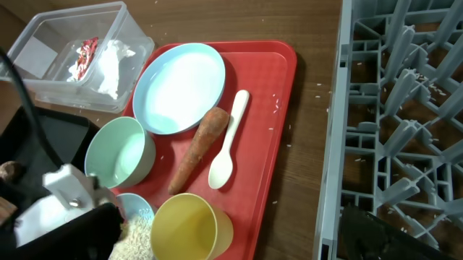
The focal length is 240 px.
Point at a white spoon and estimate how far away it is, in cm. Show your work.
Position in the image: (225, 151)
Edge pixels: (216, 189), (241, 89)
Apparent size = sqrt((241 - 216)^2 + (189 - 89)^2) = 103 px
Physical size ≈ 15.7 cm
Distance = focal length * physical size / apparent size = 240 * 15.7 / 103 = 36.6 cm
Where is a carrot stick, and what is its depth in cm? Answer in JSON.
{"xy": [199, 147], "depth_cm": 33.5}
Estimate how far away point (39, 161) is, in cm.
49.2
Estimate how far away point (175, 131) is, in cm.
37.7
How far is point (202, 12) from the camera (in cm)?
50.2
